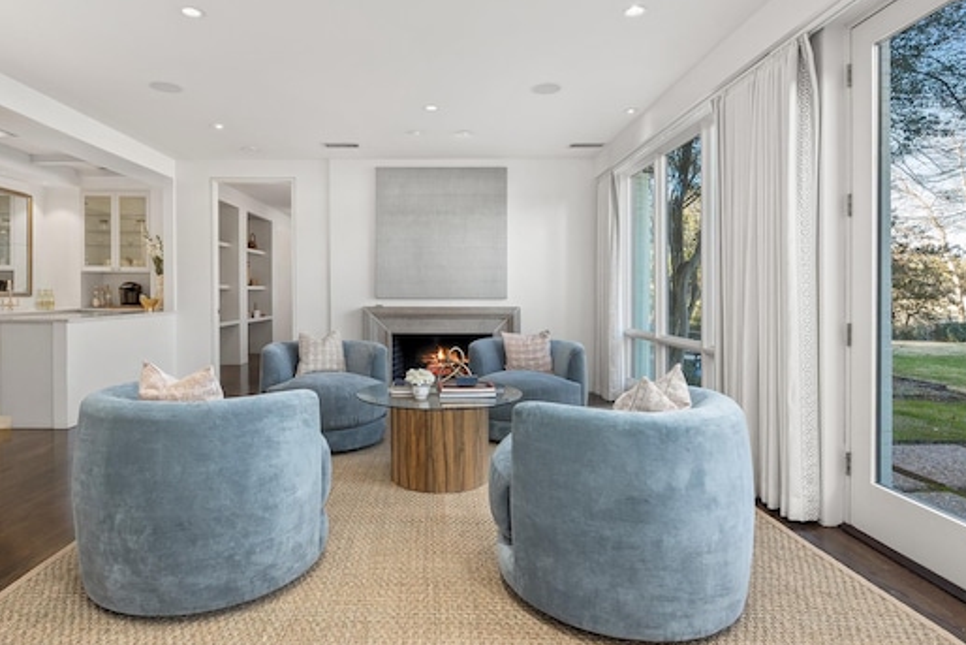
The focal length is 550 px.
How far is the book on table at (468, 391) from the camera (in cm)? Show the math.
Opposite edges: (439, 392), (497, 390)
Real size: about 36.4 cm
Apparent size = sqrt((497 - 439)^2 + (392 - 390)^2) = 58 px
Distance = focal length * real size / apparent size = 550 * 36.4 / 58 = 345.2 cm
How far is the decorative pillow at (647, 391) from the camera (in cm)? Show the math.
Opposite edges: (613, 409), (686, 382)
Real size: about 28.7 cm
Apparent size = sqrt((686 - 613)^2 + (409 - 382)^2) = 78 px
Distance = focal length * real size / apparent size = 550 * 28.7 / 78 = 202.4 cm
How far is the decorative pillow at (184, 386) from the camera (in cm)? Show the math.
Opposite edges: (138, 382), (221, 387)
Real size: about 33.5 cm
Apparent size = sqrt((221 - 138)^2 + (387 - 382)^2) = 83 px
Distance = focal length * real size / apparent size = 550 * 33.5 / 83 = 222.0 cm
